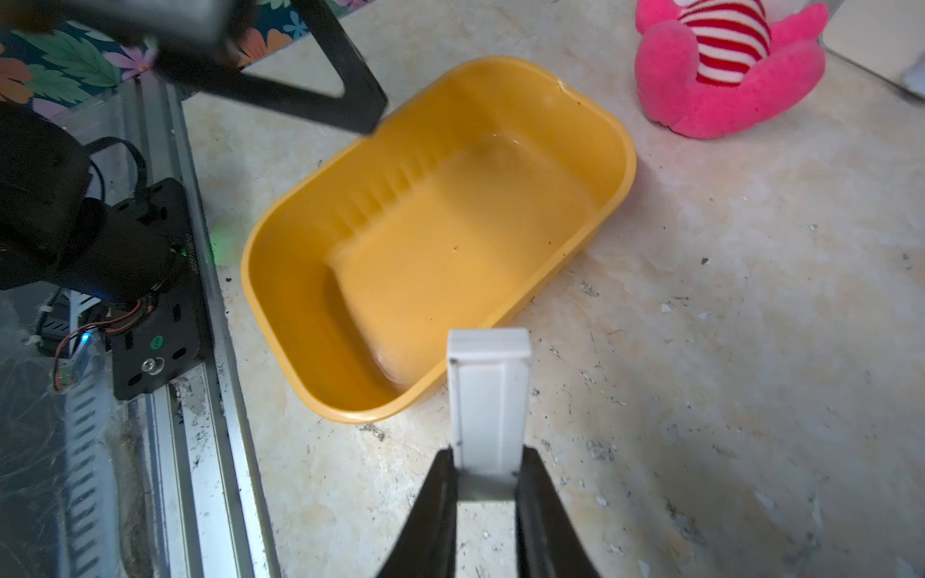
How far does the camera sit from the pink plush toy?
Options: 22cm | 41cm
22cm

